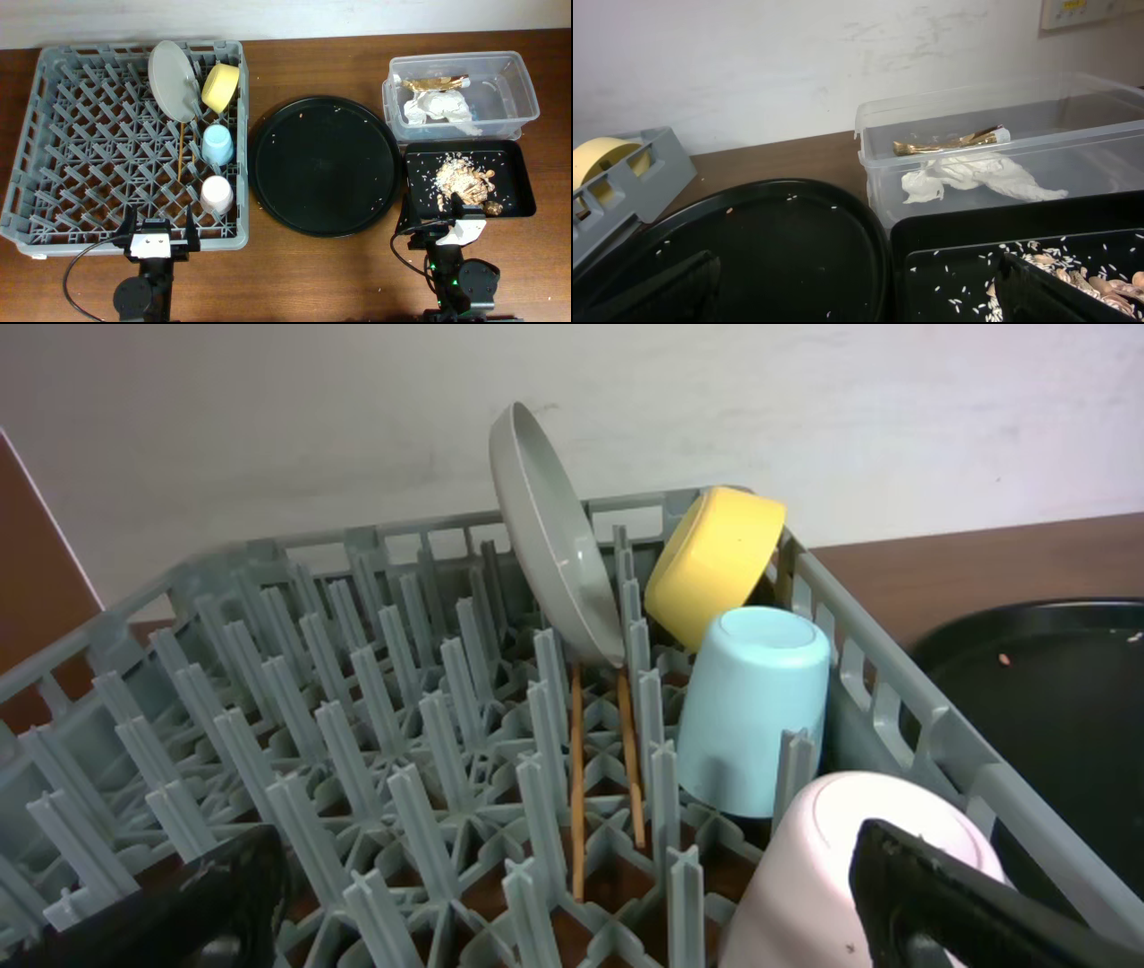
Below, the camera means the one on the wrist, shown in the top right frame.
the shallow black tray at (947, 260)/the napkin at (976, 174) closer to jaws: the shallow black tray
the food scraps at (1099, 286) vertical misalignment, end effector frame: 12.3 centimeters down
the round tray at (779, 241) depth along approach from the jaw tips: 21.4 centimeters
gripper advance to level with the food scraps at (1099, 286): 10.3 centimeters
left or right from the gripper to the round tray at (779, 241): left
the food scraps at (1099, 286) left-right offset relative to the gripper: 20.2 centimeters to the right
